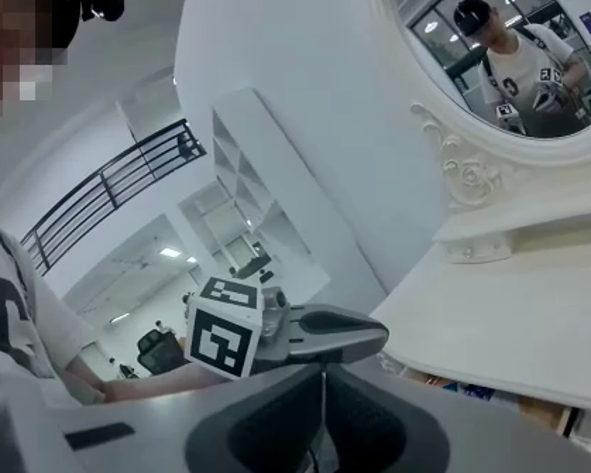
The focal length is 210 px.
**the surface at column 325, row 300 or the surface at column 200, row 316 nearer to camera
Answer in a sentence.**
In the comparison between the surface at column 325, row 300 and the surface at column 200, row 316, the closer to the camera is the surface at column 200, row 316.

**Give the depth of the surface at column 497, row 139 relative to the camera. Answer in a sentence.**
In camera coordinates, the surface at column 497, row 139 has a depth of 32.3 cm.

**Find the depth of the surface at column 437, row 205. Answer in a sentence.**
The camera is separated from the surface at column 437, row 205 by 59.9 cm.

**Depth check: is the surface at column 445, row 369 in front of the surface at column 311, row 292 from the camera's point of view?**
yes

